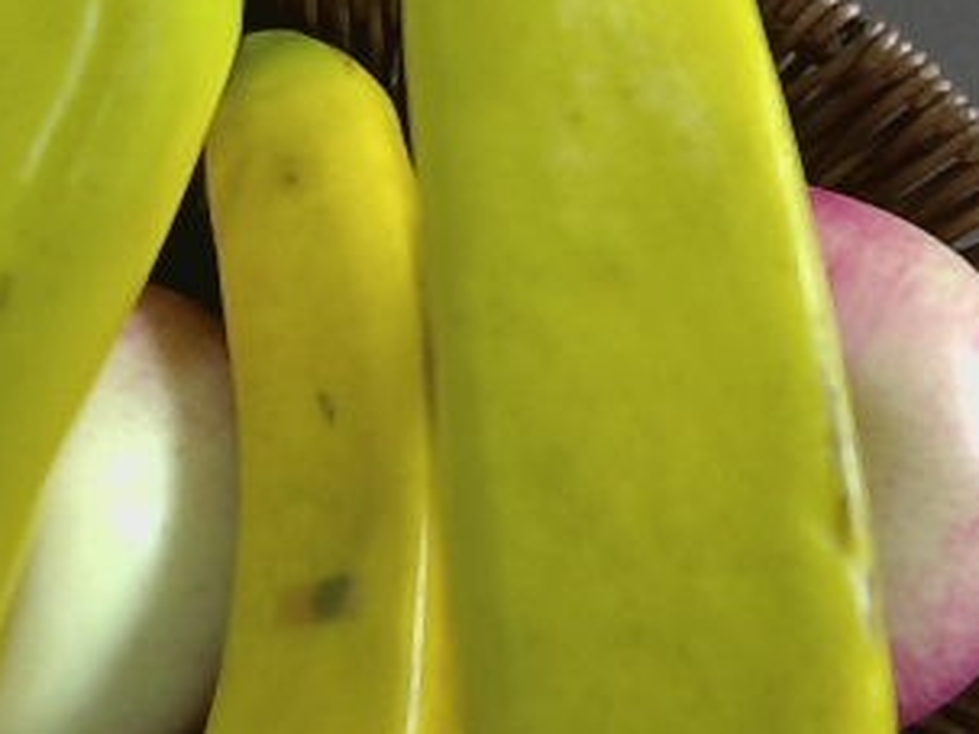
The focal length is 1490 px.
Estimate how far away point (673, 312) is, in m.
0.12
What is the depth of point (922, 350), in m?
0.19
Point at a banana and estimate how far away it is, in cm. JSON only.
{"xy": [651, 486], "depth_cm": 11.9}
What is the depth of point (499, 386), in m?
0.12
